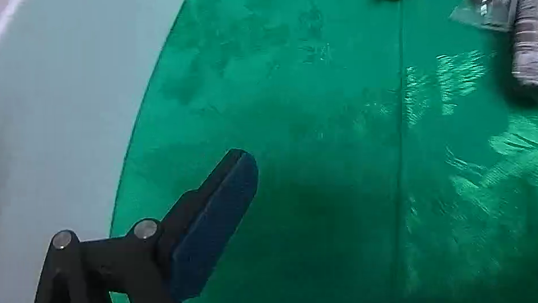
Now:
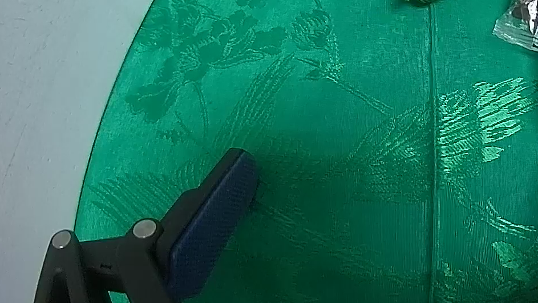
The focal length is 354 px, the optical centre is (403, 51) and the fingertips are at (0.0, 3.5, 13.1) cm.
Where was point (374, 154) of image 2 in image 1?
[356, 114]
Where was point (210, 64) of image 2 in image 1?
[230, 56]
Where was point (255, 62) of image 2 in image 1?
[266, 52]
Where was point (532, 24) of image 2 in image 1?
[484, 7]
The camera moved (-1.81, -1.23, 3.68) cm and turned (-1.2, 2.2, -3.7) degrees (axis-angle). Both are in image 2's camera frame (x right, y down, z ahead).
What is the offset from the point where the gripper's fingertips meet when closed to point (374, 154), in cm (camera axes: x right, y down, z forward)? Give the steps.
Same point in image 1: (356, 114)
Lens distortion: small
Without the rotation = (356, 114) rotated by (1.2, -2.2, 3.7) degrees = (339, 103)
Parallax in y = 103 - 154 = -51 px
Pixels from centre = 103 - 51 = 52 px
Depth = (focal length × move down - pixels from centre × move ahead) / parallax = (354 × (-1.23) - 52 × 3.68) / (-51) = (-435.42 - 191.36) / (-51) = -626.78 / (-51) = 12.3 cm
Right of the camera = (x - centre x) × depth / focal length = (374 - 403) × 12.3 / 354 = -1.0 cm
Down from the camera = (y - centre y) × depth / focal length = (154 - 51) × 12.3 / 354 = 3.6 cm
From the fingertips = (right, down, depth) - fingertips = (-1.0, 3.6, 12.3) - (0.0, 3.5, 13.1) = (-1.0, 0.1, -0.8) cm
Between the fingers? yes
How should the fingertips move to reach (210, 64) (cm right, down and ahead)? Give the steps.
Same point in image 1: (230, 56)
Lens distortion: noticeable, but triangulation still works here
Without the rotation = (230, 56) rotated by (1.2, -2.2, 3.7) degrees = (213, 37)
Parallax in y = 37 - 64 = -27 px
Pixels from centre = 37 - 51 = -14 px
Depth = (focal length × move down - pixels from centre × move ahead) / parallax = (354 × (-1.23) - (-14) × 3.68) / (-27) = (-435.42 - (-51.52)) / (-27) = -383.9 / (-27) = 14.2 cm
Right of the camera ≈ -8.7 cm
Down from the camera ≈ 0.6 cm
From the fingertips = (right, down, depth) - fingertips = (-8.7, 0.6, 14.2) - (0.0, 3.5, 13.1) = (-8.7, -2.9, 1.1) cm
Between the fingers? no
